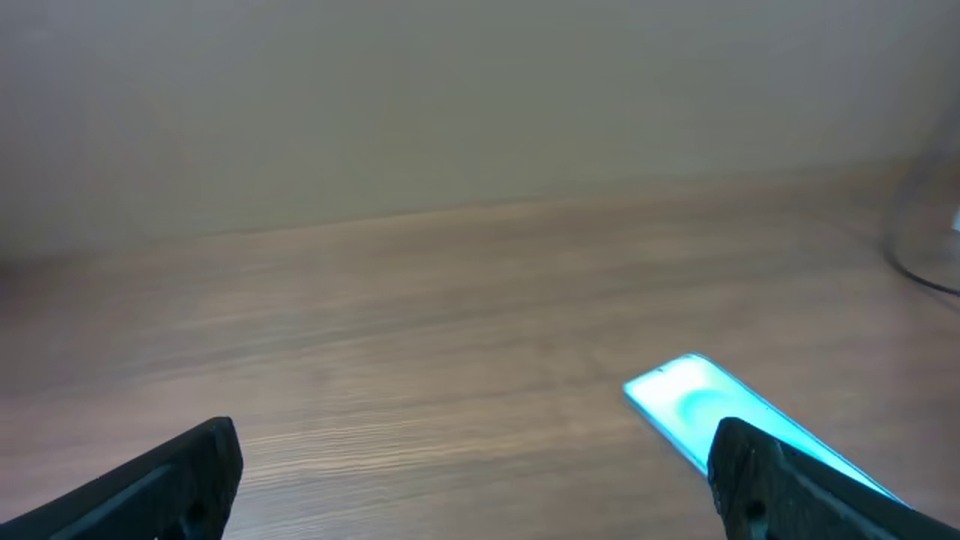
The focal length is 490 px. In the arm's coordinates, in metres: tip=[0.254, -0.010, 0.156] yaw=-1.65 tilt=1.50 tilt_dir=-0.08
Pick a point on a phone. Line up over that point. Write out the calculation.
Phone: pixel (687, 395)
Going straight down, the gripper lands: below the picture
Gap right in the picture ≈ 0.124 m
Gap up in the picture ≈ 0.165 m
Picture right, in the arm's axes = (cos(yaw), sin(yaw)) = (cos(-1.65), sin(-1.65)) = (-0.079, -0.997)
Picture up, in the arm's axes = (-sin(yaw), cos(yaw)) = (0.997, -0.079)
Move = gap right × picture right + gap up × picture up = 0.124 × (-0.079, -0.997) + 0.165 × (0.997, -0.079) = (0.155, -0.137) m
Target = tip + move = (0.254, -0.010) + (0.155, -0.137) = (0.409, -0.147) m
Length of the move = √(0.155² + (-0.137)²) = 0.207 m
Lined up already (within 0.02 m)? 0.207 ≥ 0.02, so no
